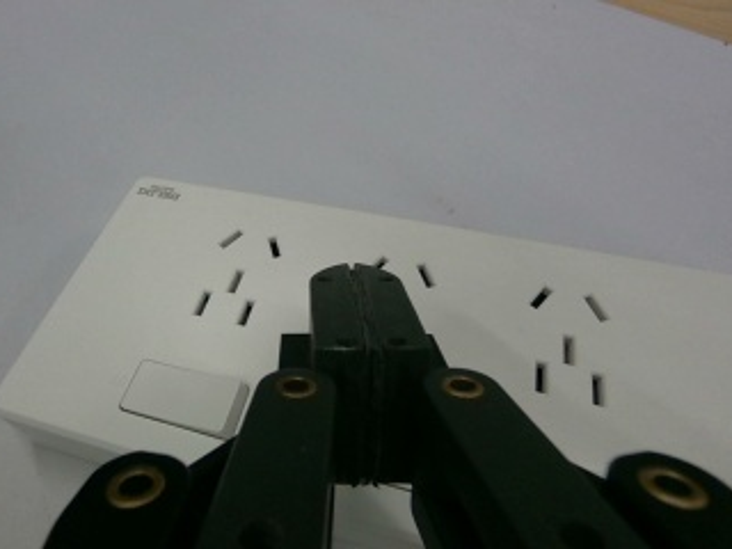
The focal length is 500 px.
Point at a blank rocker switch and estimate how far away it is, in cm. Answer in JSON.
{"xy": [181, 399], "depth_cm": 12.0}
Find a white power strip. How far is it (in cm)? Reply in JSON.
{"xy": [463, 344], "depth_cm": 12.4}
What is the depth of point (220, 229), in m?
0.151
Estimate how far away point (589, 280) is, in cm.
13.3
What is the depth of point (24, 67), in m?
0.260
